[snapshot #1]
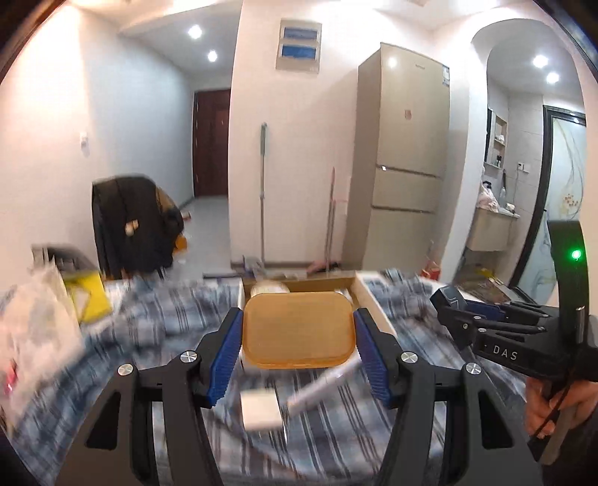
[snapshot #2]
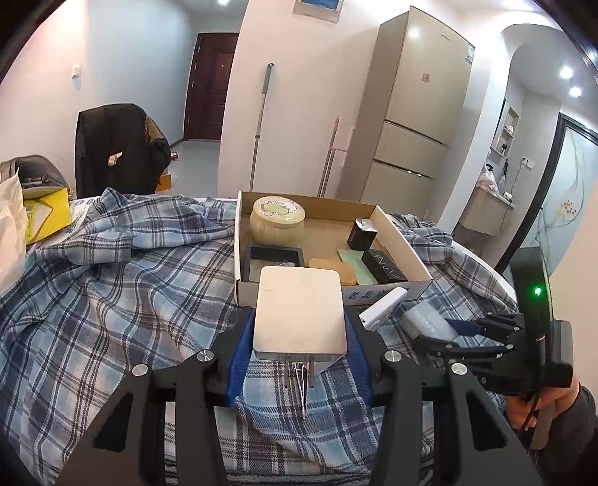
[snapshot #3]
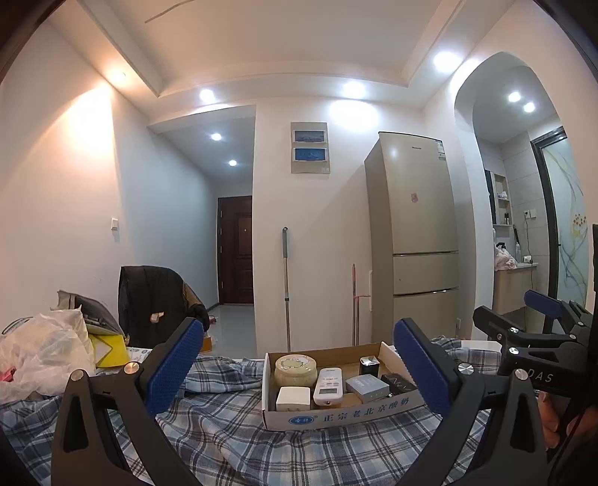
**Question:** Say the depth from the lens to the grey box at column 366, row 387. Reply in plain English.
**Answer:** Somewhere near 0.29 m.

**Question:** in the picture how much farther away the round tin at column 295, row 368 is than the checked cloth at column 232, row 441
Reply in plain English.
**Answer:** by 0.13 m

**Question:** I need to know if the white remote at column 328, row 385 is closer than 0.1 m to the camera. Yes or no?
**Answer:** No.

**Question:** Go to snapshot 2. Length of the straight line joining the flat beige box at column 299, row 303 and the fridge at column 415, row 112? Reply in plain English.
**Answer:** Roughly 1.38 m in a straight line.

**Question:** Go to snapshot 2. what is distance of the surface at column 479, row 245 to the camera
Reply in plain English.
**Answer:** Approximately 2.16 m.

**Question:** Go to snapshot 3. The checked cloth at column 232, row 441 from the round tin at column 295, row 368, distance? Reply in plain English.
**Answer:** I get 0.16 m.

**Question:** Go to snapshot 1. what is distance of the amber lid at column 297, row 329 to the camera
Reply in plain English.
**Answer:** The depth is 0.11 m.

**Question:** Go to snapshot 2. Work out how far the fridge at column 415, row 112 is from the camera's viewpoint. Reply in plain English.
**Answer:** The depth is 1.00 m.

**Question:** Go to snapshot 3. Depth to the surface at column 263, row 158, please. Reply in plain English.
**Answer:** About 1.83 m from the camera.

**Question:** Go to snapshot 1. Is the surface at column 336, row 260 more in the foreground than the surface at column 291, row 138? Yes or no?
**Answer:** No.

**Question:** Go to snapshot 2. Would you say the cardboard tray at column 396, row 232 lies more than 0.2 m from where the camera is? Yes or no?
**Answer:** Yes.

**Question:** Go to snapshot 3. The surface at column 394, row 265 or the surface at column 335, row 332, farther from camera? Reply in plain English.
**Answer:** The surface at column 335, row 332 sits farther back.

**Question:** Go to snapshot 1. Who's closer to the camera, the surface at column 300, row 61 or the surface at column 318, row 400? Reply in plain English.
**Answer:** The surface at column 318, row 400 is closer.

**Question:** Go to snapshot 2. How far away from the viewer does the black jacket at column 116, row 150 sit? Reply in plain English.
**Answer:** That's 0.90 m.

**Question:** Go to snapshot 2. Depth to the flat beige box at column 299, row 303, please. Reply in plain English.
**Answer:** That's 0.12 m.

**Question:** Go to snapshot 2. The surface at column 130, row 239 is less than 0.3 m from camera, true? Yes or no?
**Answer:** Yes.

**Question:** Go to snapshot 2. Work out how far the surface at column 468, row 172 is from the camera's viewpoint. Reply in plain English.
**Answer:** Its depth is about 1.32 m.

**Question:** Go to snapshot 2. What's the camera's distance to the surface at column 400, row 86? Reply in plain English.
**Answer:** I'd estimate 0.92 m.

